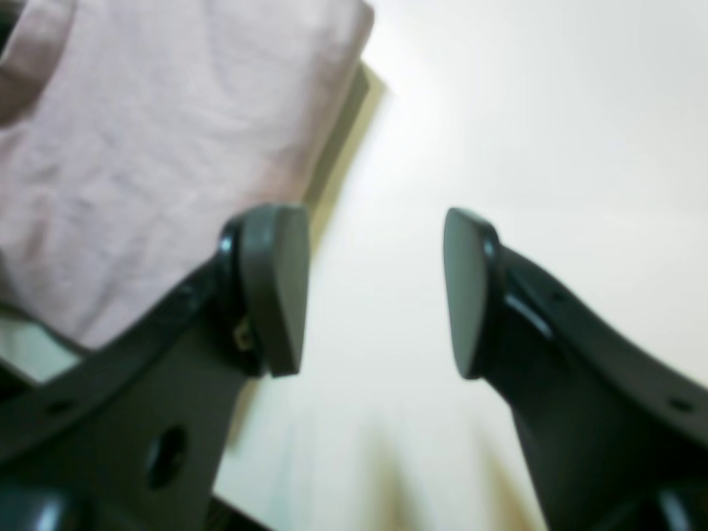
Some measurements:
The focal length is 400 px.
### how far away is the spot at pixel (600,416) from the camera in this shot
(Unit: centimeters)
5.8 cm

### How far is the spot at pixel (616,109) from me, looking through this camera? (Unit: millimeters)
205 mm

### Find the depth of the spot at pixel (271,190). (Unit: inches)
8.2 in

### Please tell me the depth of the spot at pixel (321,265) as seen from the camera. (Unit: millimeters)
208 mm

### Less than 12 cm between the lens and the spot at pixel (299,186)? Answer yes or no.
no

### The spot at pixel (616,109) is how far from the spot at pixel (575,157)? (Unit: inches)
1.4 in

